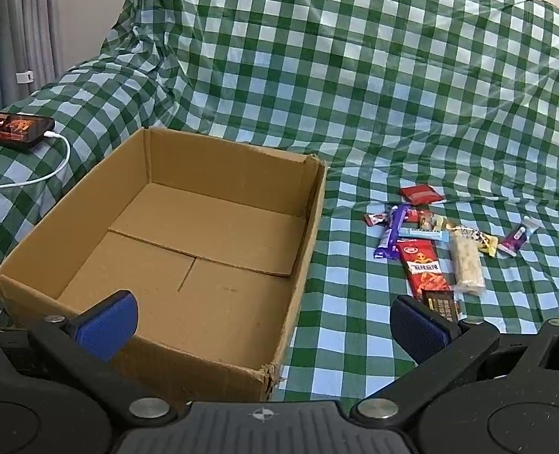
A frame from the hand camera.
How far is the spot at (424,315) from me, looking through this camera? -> I'd say 10.8 cm.
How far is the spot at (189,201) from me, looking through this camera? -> I'd say 58.3 cm.
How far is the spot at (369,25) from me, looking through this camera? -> I'd say 70.6 cm.
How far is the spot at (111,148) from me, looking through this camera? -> I'd say 60.3 cm.
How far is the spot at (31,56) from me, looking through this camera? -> I'd say 85.3 cm.
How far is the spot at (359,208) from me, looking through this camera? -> I'd say 66.0 cm.
